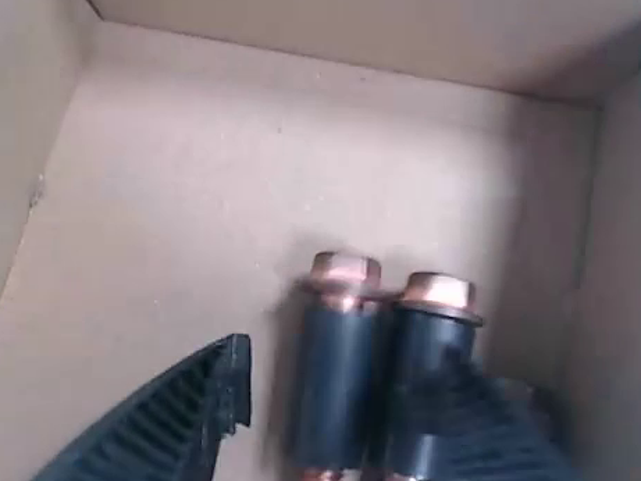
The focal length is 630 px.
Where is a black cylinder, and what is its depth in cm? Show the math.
Pixel: (335, 346)
Endpoints: (327, 469), (339, 312)
Size in the image = sqrt((339 - 327)^2 + (469 - 312)^2) = 157 px
Physical size ≈ 3.6 cm
Distance = focal length * physical size / size in the image = 630 * 3.6 / 157 = 14.4 cm
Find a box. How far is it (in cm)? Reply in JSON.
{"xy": [138, 121], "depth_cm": 18.3}
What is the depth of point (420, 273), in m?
0.15
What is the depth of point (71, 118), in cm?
18.6
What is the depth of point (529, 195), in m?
0.17
